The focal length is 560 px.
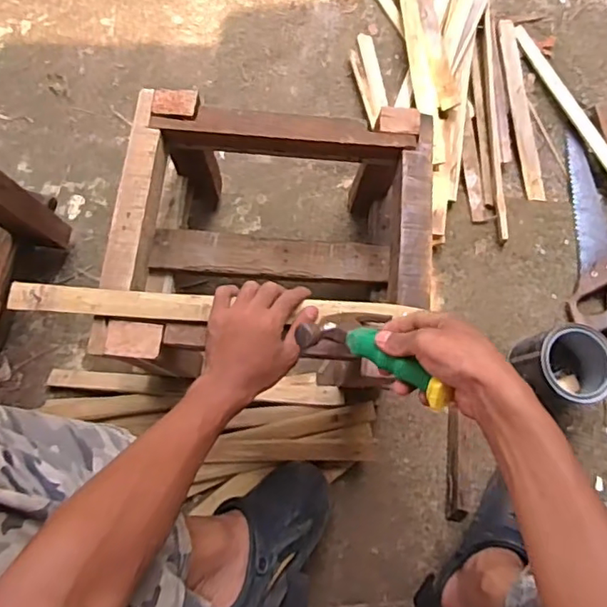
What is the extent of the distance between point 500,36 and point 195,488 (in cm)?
97.9

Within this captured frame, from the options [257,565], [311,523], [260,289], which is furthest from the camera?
[311,523]

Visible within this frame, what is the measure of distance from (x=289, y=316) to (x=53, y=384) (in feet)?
1.580

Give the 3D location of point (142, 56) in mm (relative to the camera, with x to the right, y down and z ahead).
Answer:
(-314, -486, 1053)

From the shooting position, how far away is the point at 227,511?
74.6 cm

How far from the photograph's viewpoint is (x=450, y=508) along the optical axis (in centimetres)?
87.4

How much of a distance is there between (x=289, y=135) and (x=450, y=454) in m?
0.540

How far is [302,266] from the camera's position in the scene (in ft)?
2.717

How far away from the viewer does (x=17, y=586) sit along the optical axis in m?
0.353

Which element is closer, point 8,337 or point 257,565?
point 257,565

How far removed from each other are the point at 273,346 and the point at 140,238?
0.216 m

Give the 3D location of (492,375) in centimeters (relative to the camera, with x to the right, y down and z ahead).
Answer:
(14.8, 5.3, 44.5)

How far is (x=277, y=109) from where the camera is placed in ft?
3.368

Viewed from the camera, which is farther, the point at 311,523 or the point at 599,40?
the point at 599,40

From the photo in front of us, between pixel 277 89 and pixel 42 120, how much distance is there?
44.6cm

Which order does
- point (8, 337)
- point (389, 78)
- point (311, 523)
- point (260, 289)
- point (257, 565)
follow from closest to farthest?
point (260, 289)
point (257, 565)
point (311, 523)
point (8, 337)
point (389, 78)

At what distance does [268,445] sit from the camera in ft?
2.676

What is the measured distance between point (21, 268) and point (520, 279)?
31.74 inches

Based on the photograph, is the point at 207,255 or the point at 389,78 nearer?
the point at 207,255

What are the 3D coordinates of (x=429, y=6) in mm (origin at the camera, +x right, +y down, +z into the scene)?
(243, -572, 1009)

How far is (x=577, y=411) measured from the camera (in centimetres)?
90.6

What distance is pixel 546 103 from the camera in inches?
41.00

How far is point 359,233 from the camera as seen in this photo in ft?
3.133
